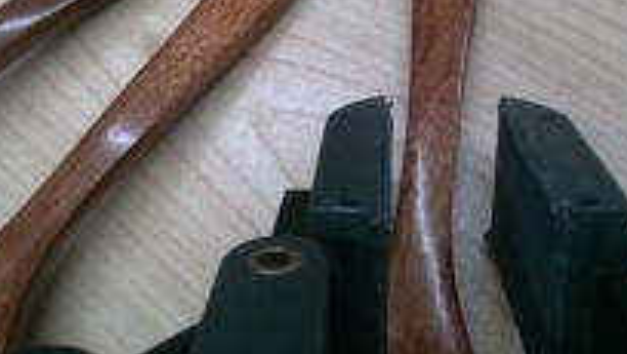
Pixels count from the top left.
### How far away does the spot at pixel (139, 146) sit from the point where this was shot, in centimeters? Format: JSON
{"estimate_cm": 12.1}

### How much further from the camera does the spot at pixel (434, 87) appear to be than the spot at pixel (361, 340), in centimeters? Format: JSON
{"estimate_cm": 3.9}

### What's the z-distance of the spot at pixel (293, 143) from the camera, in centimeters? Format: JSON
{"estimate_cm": 12.2}

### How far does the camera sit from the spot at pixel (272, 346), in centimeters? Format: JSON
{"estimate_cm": 5.8}

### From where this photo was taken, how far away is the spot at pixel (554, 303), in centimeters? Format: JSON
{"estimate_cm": 7.4}

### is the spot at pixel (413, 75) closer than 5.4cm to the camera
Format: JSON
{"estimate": false}

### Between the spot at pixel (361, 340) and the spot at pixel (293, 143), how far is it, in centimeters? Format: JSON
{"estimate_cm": 5.4}

